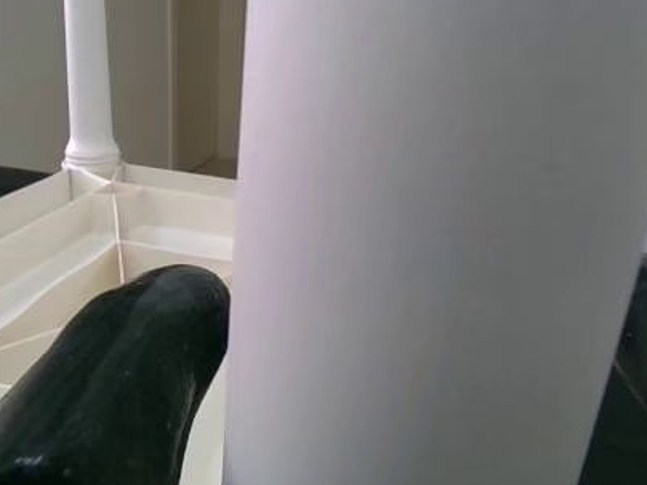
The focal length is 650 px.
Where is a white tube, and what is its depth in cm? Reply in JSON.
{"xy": [476, 18], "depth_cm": 5.5}
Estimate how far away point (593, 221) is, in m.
0.063
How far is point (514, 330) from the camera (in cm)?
6.2
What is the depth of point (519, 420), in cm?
6.5
